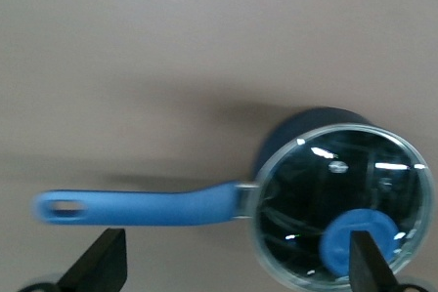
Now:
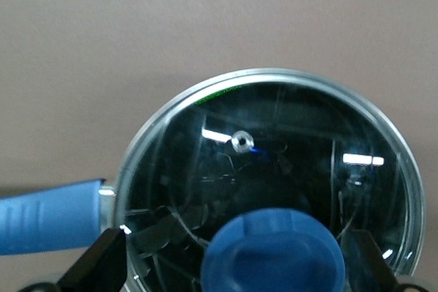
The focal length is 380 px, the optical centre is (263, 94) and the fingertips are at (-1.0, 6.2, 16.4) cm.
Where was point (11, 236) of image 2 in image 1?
[198, 216]
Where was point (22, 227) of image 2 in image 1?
[204, 210]
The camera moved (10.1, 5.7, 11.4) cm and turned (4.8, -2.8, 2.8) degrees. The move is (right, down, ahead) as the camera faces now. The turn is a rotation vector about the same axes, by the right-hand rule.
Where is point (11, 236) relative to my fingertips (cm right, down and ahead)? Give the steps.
Match in image 1: (198, 216)
Lens distortion: small
Corrected for the turn = (198, 216) rotated by (-4.8, 2.8, -2.8) degrees = (222, 254)
Shift in x = 222 - 11 = 211 px
Pixels from centre = 222 - 263 = -41 px
Depth = (focal length × move right - pixels from centre × move ahead) / shift = (380 × 10.1 - (-41) × 11.4) / 211 = (3838 - (-467.4)) / 211 = 4305.4 / 211 = 20.4 cm
Right of the camera ≈ -13.7 cm
Down from the camera ≈ 7.8 cm
Offset = (right, down, depth) - fingertips = (-13.7, 7.8, 20.4) - (-1.0, 6.2, 16.4) = (-12.7, 1.6, 4.0) cm
Between the fingers? no
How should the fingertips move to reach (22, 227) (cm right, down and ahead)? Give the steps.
Match in image 1: (204, 210)
Lens distortion: small
Corrected for the turn = (204, 210) rotated by (-4.8, 2.8, -2.8) degrees = (228, 247)
Shift in x = 228 - 22 = 206 px
Pixels from centre = 228 - 263 = -35 px
Depth = (focal length × move right - pixels from centre × move ahead) / shift = (380 × 10.1 - (-35) × 11.4) / 206 = (3838 - (-399)) / 206 = 4237 / 206 = 20.6 cm
Right of the camera ≈ -13.2 cm
Down from the camera ≈ 7.3 cm
Offset = (right, down, depth) - fingertips = (-13.2, 7.3, 20.6) - (-1.0, 6.2, 16.4) = (-12.2, 1.1, 4.2) cm
Between the fingers? no
